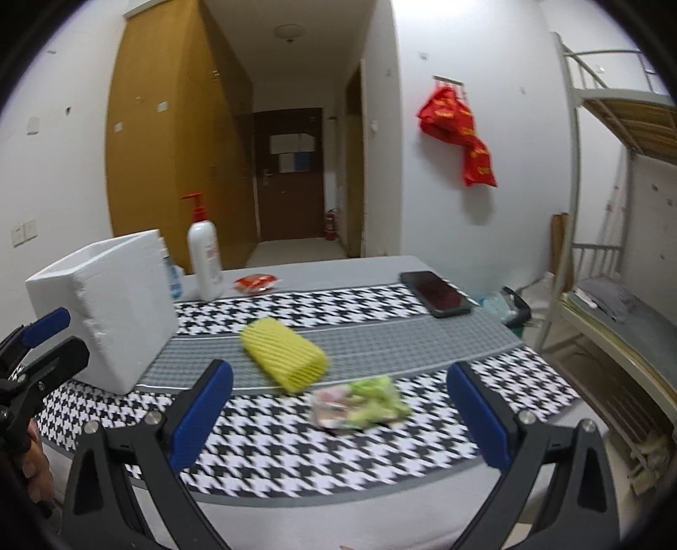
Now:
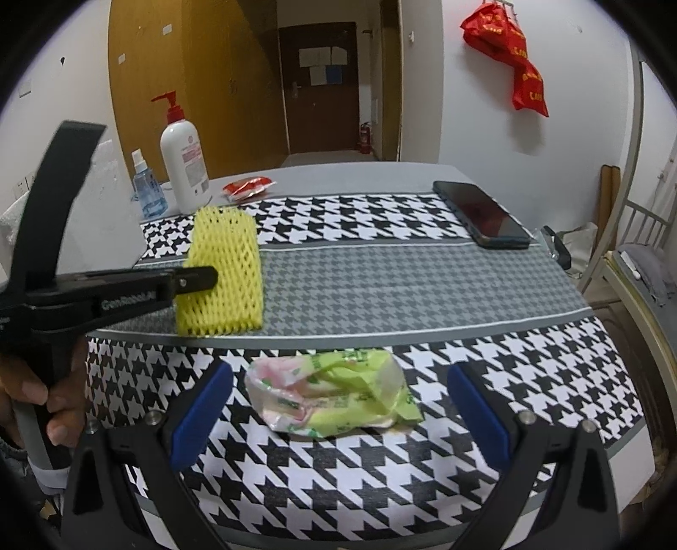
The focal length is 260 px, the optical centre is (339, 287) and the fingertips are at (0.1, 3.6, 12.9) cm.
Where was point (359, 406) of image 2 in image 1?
[377, 406]
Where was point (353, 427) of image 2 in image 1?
[374, 419]
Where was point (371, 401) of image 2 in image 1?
[384, 402]
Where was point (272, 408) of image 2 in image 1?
[325, 417]
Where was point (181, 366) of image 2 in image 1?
[248, 407]
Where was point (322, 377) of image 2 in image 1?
[355, 393]
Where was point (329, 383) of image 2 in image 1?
[359, 396]
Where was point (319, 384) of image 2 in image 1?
[353, 397]
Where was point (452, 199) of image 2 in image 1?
[413, 286]
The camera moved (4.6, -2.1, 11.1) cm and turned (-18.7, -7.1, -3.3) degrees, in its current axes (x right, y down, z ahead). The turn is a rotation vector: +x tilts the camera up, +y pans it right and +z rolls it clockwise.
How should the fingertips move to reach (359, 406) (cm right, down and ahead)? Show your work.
Match in image 1: (377, 406)
Lens distortion: too large to triangulate
Estimated depth ~ 11.1 cm
Right of the camera ~ 0.9 cm
Down from the camera ~ 5.5 cm
Offset = (right, down, depth) - fingertips = (0.9, 5.5, 11.1) - (0.1, 3.6, 12.9) = (0.8, 1.9, -1.8) cm
Would the fingertips close on that exact spot? maybe
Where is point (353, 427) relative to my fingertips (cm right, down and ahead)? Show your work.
Match in image 1: (374, 419)
Lens distortion: too large to triangulate
Estimated depth ~ 11.2 cm
Right of the camera ~ 0.7 cm
Down from the camera ~ 6.7 cm
Offset = (right, down, depth) - fingertips = (0.7, 6.7, 11.2) - (0.1, 3.6, 12.9) = (0.6, 3.1, -1.7) cm
Would the fingertips close on that exact spot? no
